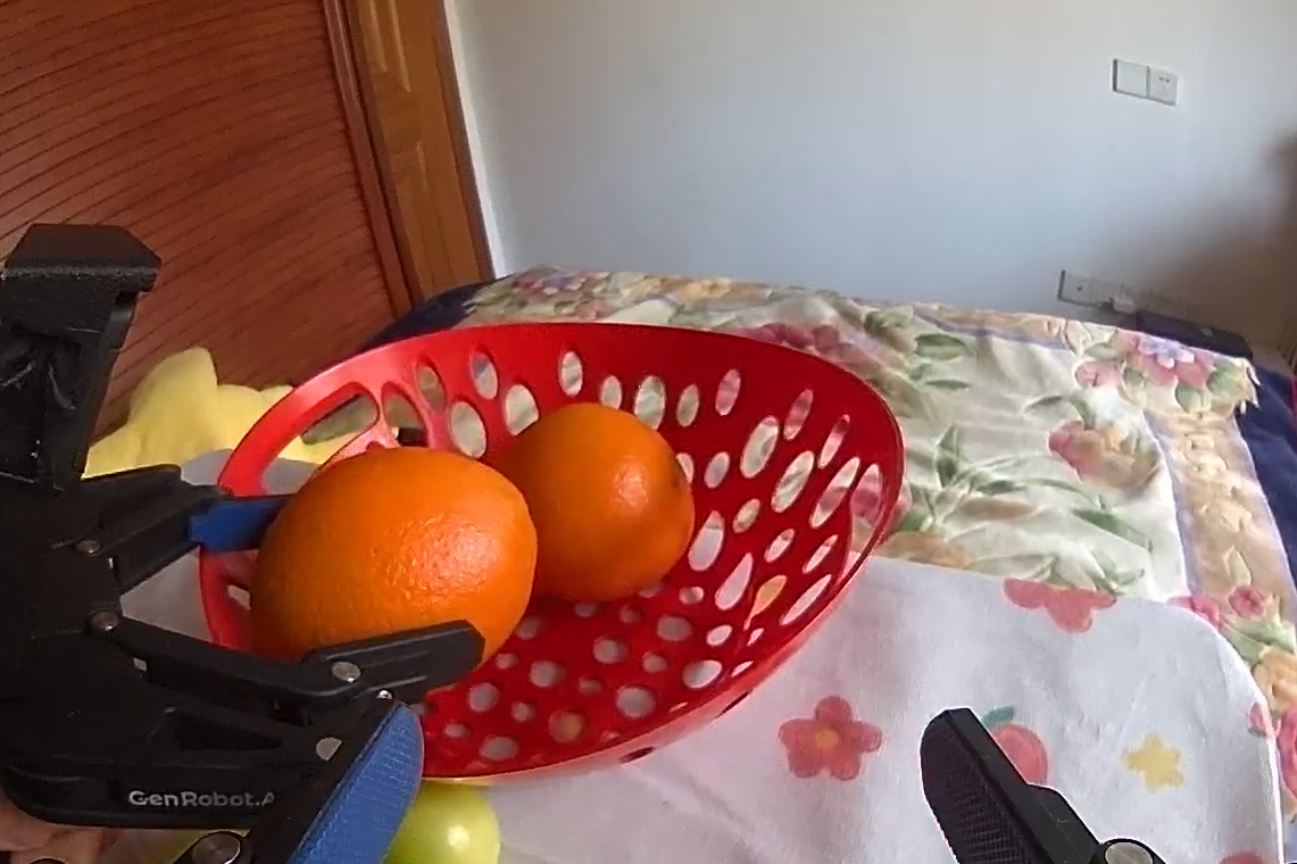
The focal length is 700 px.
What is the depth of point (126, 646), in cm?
11.9
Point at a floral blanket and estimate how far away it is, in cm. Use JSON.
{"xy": [1078, 463], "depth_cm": 76.1}
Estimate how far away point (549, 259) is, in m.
2.19
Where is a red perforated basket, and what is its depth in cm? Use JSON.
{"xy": [788, 447], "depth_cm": 27.2}
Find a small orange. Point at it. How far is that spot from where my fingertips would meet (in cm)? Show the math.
Where the fingertips would meet: at (677, 708), depth ≈ 12.9 cm
Small orange: at (598, 478), depth ≈ 25.0 cm
Forward = object depth − fingertip depth = 25.0 − 12.9 = 12.1 cm
Right of the fingertips ≈ -2.7 cm
Down from the fingertips ≈ -5.0 cm
Distance = √(forward² + right² + down²) = √(12.1² + (-2.7)² + (-5.0)²) = 13.4 cm
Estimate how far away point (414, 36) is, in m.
1.58
